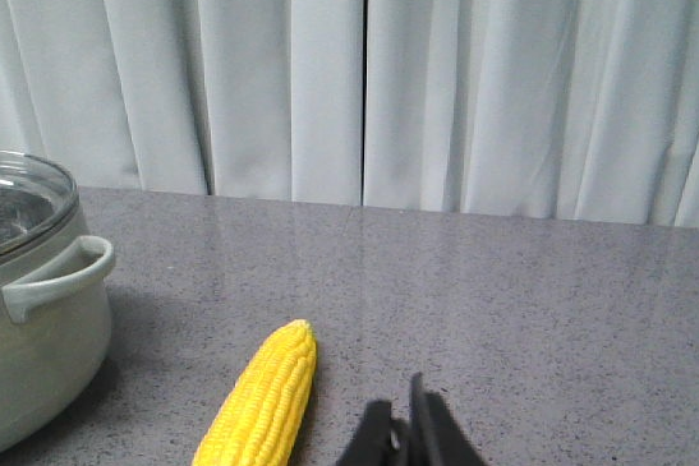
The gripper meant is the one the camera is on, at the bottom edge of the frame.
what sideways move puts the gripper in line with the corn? 0.090 metres to the left
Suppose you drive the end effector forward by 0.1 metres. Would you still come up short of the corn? yep
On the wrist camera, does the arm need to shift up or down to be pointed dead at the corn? down
